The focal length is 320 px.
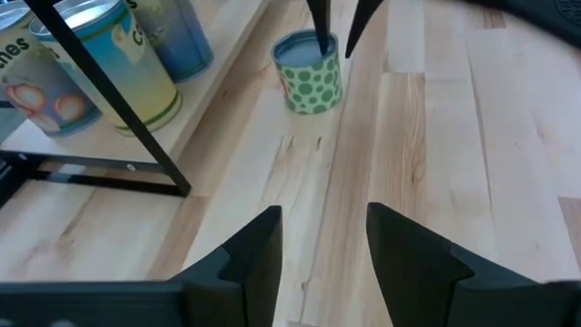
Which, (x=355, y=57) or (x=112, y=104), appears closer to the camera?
(x=112, y=104)

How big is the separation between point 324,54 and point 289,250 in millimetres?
181

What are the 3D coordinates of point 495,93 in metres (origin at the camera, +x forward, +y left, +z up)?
(0.299, -0.194, 0.066)

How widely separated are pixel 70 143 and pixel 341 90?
268 millimetres

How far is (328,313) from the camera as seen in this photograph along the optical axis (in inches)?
8.15

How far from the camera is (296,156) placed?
0.298 m

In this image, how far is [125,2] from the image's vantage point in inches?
9.44

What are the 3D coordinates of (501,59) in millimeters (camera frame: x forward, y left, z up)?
(327, -219, 107)

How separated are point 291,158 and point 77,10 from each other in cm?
19.9

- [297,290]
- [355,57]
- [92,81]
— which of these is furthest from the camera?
[355,57]

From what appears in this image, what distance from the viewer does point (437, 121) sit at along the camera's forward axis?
292 millimetres

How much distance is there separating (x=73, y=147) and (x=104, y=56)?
0.111m

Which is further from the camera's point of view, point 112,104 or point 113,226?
point 113,226

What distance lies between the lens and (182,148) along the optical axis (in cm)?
28.0

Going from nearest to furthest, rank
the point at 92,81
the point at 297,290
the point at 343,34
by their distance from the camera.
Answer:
1. the point at 92,81
2. the point at 297,290
3. the point at 343,34

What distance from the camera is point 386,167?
0.270m

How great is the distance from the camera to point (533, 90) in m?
0.293

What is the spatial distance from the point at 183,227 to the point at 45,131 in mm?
168

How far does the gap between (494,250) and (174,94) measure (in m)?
0.281

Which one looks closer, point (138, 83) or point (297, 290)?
point (297, 290)

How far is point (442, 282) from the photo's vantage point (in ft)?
0.199

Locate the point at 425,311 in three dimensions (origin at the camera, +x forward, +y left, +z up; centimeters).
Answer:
(6.8, -2.9, -3.1)

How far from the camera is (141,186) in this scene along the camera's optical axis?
1.018 feet
